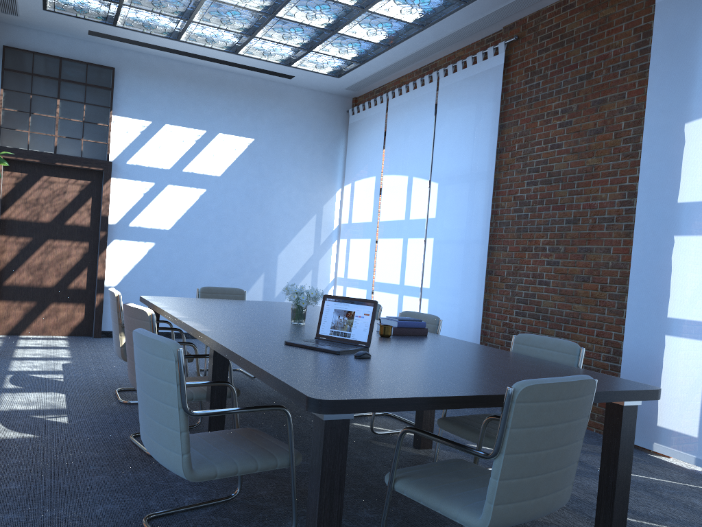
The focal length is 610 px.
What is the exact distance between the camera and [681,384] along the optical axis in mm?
4497

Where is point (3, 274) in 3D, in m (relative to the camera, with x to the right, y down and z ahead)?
(-4.55, -0.17, 7.97)

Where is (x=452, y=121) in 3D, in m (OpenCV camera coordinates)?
(1.22, -1.99, 7.27)

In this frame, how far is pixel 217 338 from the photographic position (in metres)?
3.38

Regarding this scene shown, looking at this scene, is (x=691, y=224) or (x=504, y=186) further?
(x=504, y=186)

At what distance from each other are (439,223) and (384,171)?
1682mm

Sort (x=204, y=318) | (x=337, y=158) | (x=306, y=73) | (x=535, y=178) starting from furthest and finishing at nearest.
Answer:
1. (x=337, y=158)
2. (x=306, y=73)
3. (x=535, y=178)
4. (x=204, y=318)

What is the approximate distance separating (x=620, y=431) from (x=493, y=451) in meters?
1.07

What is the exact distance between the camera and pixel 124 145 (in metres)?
8.46

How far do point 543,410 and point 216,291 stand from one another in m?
5.02

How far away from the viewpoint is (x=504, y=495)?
2169 mm

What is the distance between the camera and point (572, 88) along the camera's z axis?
18.7ft

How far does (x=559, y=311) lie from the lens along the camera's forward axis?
5706 millimetres

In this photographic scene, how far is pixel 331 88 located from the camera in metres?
9.51

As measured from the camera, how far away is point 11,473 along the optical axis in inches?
131

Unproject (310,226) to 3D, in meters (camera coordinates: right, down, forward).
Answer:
(-0.65, -0.99, 9.78)

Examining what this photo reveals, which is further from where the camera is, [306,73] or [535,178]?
[306,73]

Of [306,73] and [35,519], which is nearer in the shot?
[35,519]

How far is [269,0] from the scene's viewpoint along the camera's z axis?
21.2ft

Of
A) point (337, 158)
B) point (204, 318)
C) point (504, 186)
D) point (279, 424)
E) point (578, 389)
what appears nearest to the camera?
point (578, 389)

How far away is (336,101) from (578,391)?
8354 millimetres

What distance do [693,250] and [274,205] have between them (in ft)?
20.7

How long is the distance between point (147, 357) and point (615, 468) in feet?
7.22
